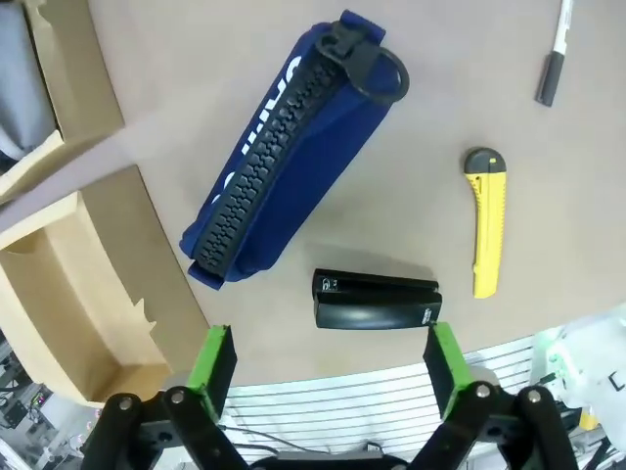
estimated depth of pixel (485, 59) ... 23.5 cm
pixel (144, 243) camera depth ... 29.5 cm
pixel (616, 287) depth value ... 29.8 cm
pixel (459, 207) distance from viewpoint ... 28.8 cm
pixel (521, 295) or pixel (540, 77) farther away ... pixel (521, 295)
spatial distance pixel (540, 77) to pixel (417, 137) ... 12.6 cm
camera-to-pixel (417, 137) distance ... 26.9 cm
